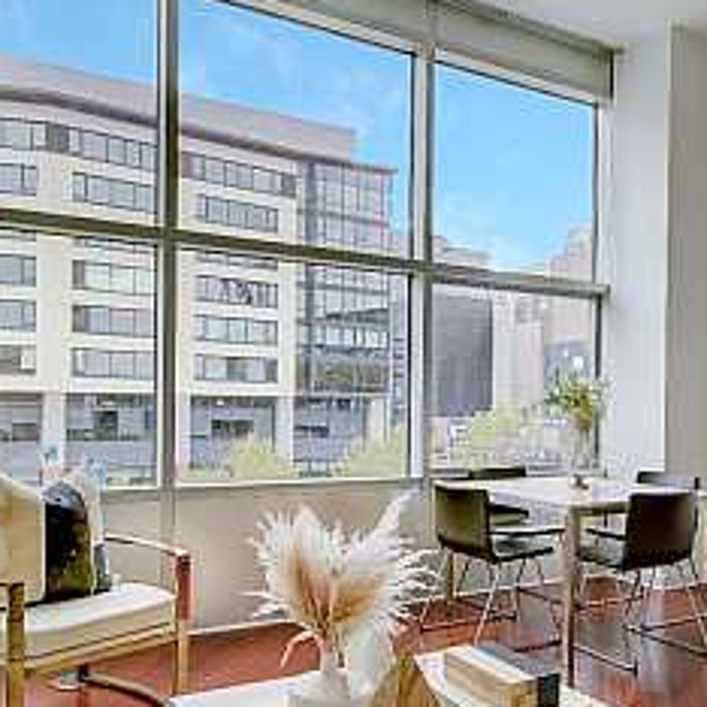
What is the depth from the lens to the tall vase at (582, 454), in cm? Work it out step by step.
Opposite edges: (584, 429), (581, 489)
Physical size parallel to the image plane ≈ 31.8 cm
Apparent size = sqrt((584 - 581)^2 + (489 - 429)^2) = 60 px
Focal length ≈ 840 px
Depth = focal length * physical size / apparent size = 840 * 31.8 / 60 = 445.2 cm
